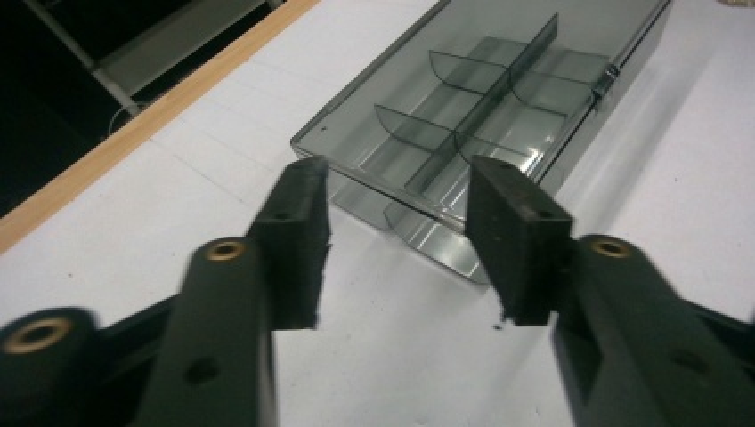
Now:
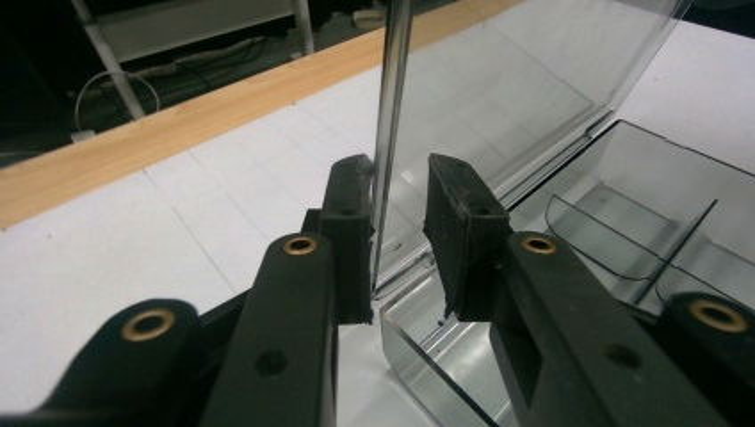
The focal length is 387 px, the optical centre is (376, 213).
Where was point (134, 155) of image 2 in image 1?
[144, 136]
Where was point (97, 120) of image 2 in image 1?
hidden
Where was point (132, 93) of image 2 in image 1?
hidden
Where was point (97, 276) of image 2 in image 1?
[135, 207]
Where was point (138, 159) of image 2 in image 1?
[147, 138]
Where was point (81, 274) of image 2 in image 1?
[125, 210]
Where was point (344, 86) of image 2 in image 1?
[285, 33]
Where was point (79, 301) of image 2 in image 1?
[128, 223]
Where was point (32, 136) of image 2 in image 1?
hidden
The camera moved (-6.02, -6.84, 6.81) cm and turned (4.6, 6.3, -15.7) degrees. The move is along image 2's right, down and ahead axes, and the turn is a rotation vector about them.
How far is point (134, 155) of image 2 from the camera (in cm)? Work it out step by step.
Same point in image 1: (144, 136)
Lens distortion: small
Without the rotation = (144, 136) rotated by (-4.6, -6.3, 15.7) degrees = (116, 95)
Parallax in y = 95 − 155 = -60 px
Pixels from centre = 95 − 213 = -118 px
Depth = (focal length × move down − pixels from centre × move ahead) / parallax = (387 × (-6.84) − (-118) × 6.81) / (-60) = (-2647.08 − (-803.58)) / (-60) = -1843.5 / (-60) = 30.7 cm
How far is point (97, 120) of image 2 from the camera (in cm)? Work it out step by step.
Same point in image 1: hidden, so can't triangulate
Depth ≈ 140.1 cm
